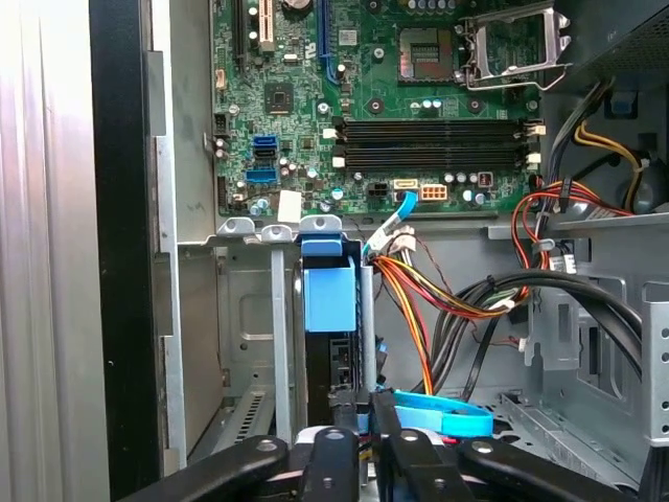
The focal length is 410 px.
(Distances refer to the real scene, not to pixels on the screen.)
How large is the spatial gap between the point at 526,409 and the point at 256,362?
8.27 inches

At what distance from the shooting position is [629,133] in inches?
12.85

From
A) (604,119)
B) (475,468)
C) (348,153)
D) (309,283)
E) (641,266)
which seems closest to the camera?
(475,468)

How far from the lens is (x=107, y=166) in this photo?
149mm

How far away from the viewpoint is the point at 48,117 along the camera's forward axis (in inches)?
12.60

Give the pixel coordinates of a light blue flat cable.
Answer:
(444, 415)

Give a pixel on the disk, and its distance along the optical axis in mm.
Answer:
(331,303), 170 mm

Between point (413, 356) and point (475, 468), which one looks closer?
point (475, 468)

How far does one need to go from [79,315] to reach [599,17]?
423mm

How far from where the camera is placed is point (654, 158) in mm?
325

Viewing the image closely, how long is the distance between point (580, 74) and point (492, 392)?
24.6 centimetres

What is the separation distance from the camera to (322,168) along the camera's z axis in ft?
1.018

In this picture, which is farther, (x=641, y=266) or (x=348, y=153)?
(x=348, y=153)

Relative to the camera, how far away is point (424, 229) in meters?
0.325

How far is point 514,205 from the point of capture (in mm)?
315

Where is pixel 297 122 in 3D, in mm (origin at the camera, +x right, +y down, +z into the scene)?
(-28, -100, 309)

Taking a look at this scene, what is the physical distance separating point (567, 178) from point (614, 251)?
0.216ft

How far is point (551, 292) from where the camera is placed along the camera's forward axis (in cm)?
27.4

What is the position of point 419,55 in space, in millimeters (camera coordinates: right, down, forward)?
(64, -151, 311)
